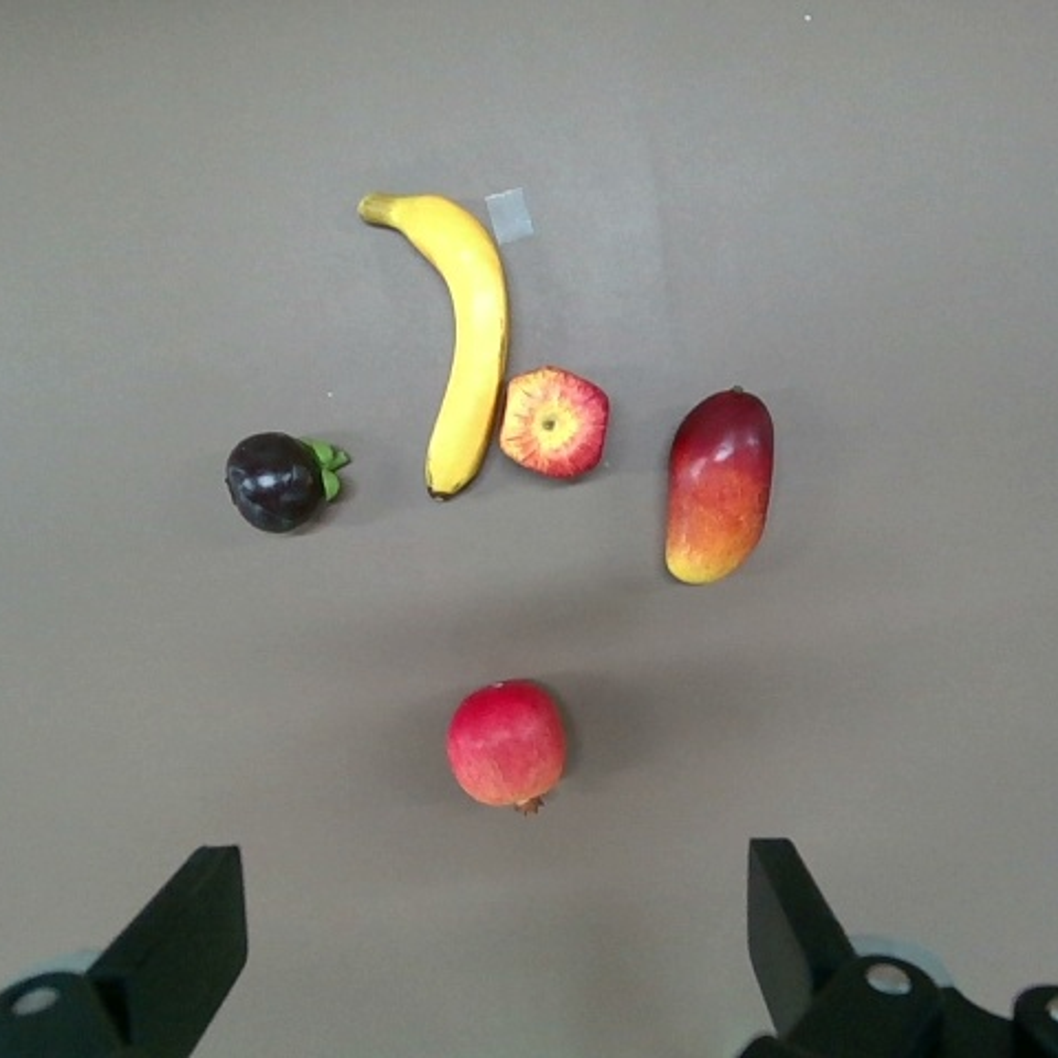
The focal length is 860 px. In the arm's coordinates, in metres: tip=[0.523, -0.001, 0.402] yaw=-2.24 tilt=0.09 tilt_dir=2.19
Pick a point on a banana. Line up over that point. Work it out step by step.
Banana: at (448, 236)
Spot straight below the gripper: (555, 524)
Error right in the image ≈ -0.059 m
Error up in the image ≈ 0.181 m
Image right, in the arm's axes = (cos(yaw), sin(yaw)) = (cos(-2.24), sin(-2.24)) = (-0.620, -0.784)
Image up, in the arm's axes = (-sin(yaw), cos(yaw)) = (0.784, -0.620)
Move = error right · image right + error up · image up = -0.059 · (-0.620, -0.784) + 0.181 · (0.784, -0.620) = (0.178, -0.066) m
New position = tip + move = (0.523, -0.001) + (0.178, -0.066) = (0.701, -0.067) m
Length of the move = √(0.178² + (-0.066)²) = 0.190 m
Lined up already (within 0.02 m)? 0.190 ≥ 0.02, so no
